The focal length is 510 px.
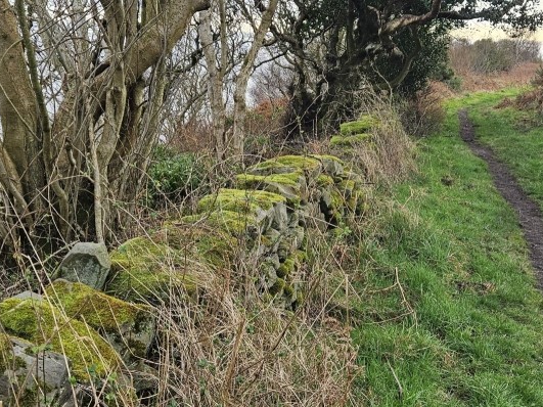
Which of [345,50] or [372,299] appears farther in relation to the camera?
[345,50]

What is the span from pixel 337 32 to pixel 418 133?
14.4 feet

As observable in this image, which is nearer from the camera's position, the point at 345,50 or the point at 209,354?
the point at 209,354

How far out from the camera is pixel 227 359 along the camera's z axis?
264cm

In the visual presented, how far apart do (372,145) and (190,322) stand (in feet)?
23.3

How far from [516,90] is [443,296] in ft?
82.9

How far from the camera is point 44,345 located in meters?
1.86

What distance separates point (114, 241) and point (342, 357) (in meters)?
2.01

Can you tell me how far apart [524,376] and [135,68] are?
4064 mm

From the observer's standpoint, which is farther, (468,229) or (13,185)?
(468,229)

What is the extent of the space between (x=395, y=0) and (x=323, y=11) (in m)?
1.72

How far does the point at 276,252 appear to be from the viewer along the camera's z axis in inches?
175

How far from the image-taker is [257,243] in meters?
3.66

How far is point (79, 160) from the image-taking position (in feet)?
12.1

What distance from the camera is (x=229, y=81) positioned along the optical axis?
32.5 ft

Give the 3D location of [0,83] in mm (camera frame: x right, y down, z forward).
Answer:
(-1833, -813, 3341)

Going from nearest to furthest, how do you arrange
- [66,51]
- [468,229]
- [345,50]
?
[66,51], [468,229], [345,50]

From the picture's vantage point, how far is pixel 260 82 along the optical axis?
17788 millimetres

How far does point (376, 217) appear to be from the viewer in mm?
6541

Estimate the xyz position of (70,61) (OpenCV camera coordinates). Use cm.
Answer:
(-187, -132, 463)

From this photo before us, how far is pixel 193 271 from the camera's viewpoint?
9.94ft

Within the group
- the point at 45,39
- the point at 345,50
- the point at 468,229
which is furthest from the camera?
the point at 345,50

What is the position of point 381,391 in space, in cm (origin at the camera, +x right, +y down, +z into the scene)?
(77, 132, 363)
